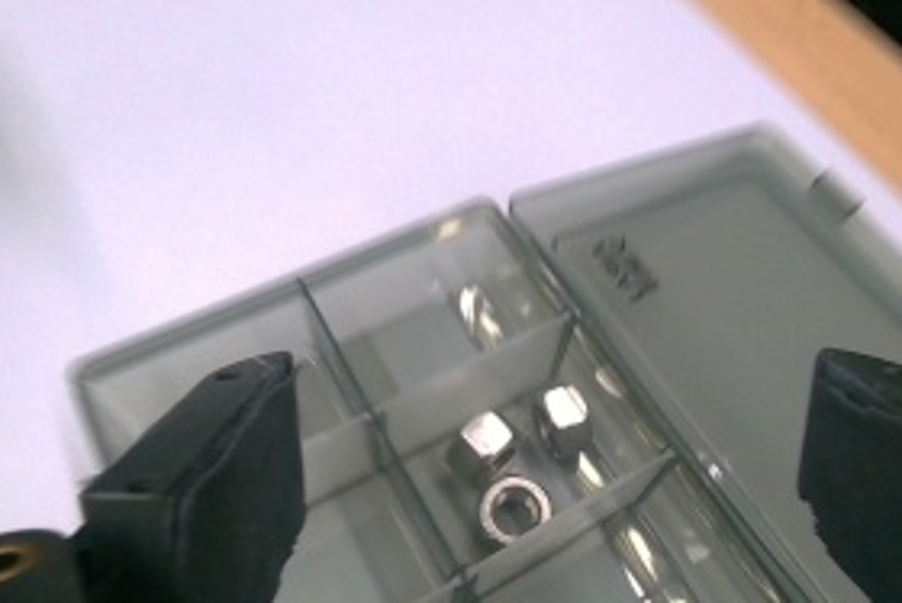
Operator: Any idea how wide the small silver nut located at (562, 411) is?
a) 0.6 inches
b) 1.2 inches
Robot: a
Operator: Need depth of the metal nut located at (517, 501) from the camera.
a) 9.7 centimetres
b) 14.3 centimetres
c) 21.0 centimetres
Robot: c
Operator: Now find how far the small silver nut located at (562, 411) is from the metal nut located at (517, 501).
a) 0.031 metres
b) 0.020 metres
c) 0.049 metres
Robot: a
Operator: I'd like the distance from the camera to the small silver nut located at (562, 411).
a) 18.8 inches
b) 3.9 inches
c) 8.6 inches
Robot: c
